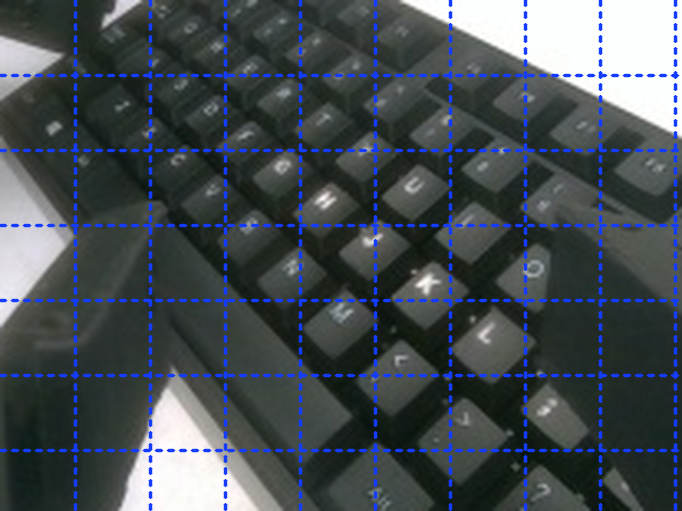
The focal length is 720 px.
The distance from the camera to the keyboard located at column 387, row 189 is 191 millimetres.
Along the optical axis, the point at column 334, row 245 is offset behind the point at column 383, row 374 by 25 millimetres.
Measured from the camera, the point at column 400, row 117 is 198 millimetres away.
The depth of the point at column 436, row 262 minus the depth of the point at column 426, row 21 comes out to -46 millimetres.
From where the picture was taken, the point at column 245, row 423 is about 165 millimetres away.
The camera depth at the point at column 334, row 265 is 182 millimetres.
